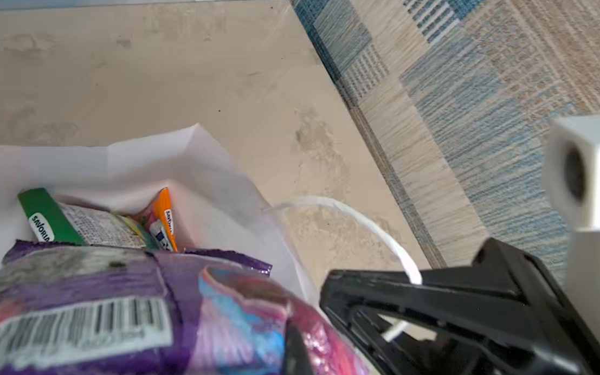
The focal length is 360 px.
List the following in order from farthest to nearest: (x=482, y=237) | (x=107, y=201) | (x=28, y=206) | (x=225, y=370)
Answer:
(x=482, y=237), (x=107, y=201), (x=28, y=206), (x=225, y=370)

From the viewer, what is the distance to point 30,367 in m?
0.066

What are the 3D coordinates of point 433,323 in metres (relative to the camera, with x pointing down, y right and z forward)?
(0.048, 0.052, 0.153)

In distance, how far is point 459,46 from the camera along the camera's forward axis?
56.7 cm

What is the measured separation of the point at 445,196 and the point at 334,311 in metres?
0.565

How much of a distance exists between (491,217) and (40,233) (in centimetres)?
62.0

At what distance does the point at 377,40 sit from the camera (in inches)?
26.65

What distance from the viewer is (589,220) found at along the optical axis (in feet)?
0.372

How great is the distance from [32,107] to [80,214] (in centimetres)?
27.1

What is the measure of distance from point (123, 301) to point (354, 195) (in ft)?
1.928

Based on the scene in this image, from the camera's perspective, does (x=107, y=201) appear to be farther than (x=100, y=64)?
No

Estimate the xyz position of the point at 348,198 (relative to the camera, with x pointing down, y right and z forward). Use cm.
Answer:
(1.3, 8.2, 64.5)

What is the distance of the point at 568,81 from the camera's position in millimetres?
479

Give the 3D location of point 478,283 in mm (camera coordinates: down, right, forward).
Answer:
(36, 75, 164)

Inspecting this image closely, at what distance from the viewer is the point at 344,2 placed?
704 millimetres

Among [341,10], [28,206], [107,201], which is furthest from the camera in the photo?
[341,10]

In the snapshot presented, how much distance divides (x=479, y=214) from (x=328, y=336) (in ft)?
2.012

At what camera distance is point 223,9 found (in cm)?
64.8

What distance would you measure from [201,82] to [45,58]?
217 millimetres

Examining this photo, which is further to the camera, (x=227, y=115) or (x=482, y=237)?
(x=482, y=237)

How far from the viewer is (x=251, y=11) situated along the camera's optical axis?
0.682 m

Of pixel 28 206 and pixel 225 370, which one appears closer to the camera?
pixel 225 370

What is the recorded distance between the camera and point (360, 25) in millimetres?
698
